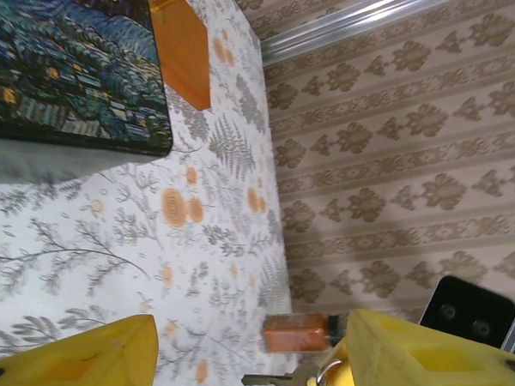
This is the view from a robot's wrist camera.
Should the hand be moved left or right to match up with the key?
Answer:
Right
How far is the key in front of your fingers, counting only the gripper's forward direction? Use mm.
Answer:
28 millimetres
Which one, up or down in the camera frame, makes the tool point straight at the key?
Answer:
Down
